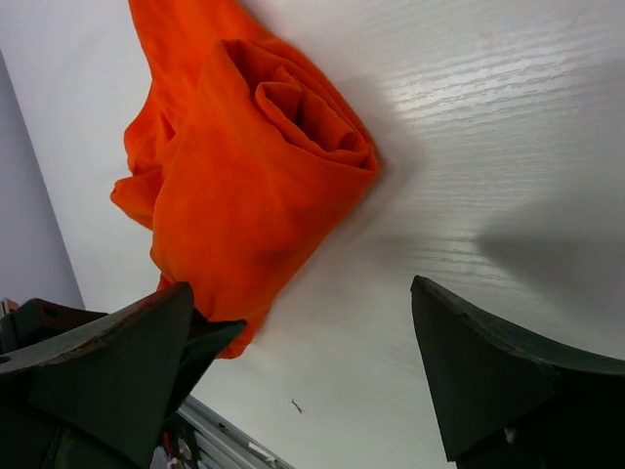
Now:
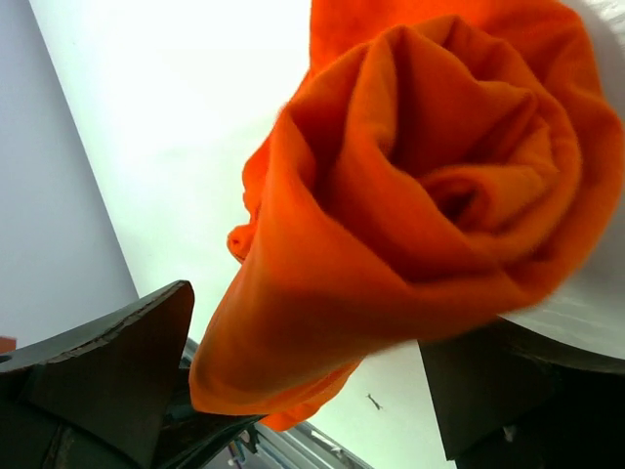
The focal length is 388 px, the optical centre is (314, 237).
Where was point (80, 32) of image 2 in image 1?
[44, 60]
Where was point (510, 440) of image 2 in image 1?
on the gripper
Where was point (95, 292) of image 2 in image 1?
hidden
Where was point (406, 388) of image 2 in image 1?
[323, 390]
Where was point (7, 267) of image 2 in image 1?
out of view
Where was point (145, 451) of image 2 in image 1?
on the gripper
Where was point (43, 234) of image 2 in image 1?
out of view
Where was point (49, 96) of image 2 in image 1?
[7, 115]
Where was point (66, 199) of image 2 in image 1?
[18, 217]
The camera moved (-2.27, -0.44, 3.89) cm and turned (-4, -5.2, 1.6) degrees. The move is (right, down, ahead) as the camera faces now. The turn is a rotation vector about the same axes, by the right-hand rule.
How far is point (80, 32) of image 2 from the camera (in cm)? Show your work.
Same point in image 1: (44, 60)
Lens distortion: small
With the camera's turn undone = (44, 60) rotated by (4, 5.2, -1.6) degrees = (81, 45)
Shift in y = 45 - 32 = 13 px
Pixels from centre = 45 - 237 = -192 px
Depth = (focal length × move down - pixels from centre × move ahead) / shift = (388 × (-0.44) - (-192) × 3.89) / 13 = (-170.72 - (-746.88)) / 13 = 576.16 / 13 = 44.3 cm
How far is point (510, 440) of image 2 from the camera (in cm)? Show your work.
Same point in image 1: it moves with the camera, so can't triangulate
Depth ≈ 7.5 cm
